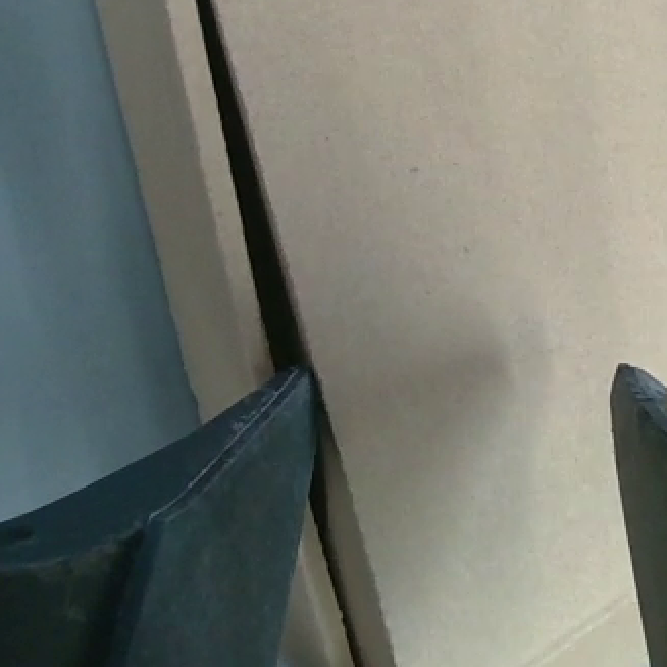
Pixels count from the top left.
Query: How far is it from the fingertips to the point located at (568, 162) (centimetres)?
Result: Distance is 6.0 cm.
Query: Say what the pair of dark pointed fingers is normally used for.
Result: Gripping and picking up objects
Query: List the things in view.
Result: Two dark gripper fingers, tan cardboard panels and a plain blue-grey surface are in view.
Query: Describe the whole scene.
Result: Two dark gripper fingers reach in from the bottom of the view over tan cardboard. The tip of the left finger is at a narrow dark gap between two cardboard pieces, while the right finger is over the broad panel. A plain blue-grey surface fills the left side.
